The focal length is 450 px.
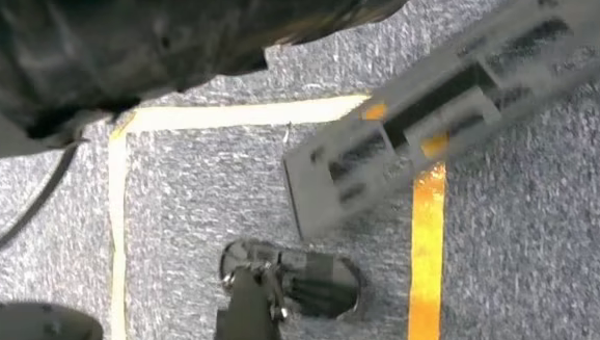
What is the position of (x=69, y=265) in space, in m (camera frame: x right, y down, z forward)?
(-0.301, 0.124, 0.561)

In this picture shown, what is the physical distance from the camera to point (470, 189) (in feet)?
1.26

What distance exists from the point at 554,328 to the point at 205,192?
1.129ft

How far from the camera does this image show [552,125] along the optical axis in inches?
14.23

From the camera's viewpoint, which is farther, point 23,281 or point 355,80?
point 23,281

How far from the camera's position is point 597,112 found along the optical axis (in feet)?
1.15

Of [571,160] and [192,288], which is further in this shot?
[192,288]

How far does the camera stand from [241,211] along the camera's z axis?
1.528 feet

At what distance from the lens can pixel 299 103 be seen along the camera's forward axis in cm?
44.2

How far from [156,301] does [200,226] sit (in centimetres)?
11.0

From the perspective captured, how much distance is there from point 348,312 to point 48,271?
41.3 cm

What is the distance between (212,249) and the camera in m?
0.48

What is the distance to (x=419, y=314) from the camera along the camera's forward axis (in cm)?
39.9

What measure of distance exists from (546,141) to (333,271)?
0.21m

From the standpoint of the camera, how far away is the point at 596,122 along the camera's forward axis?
0.35m

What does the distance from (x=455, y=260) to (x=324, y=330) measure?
0.462 ft

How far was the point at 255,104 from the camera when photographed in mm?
459

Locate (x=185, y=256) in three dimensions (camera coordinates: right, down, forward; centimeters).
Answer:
(-12.9, 9.7, 49.3)

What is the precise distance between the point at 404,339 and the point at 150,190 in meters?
0.32

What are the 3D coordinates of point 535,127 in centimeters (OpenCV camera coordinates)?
(18.6, -3.4, 36.6)

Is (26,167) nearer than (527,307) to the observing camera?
No
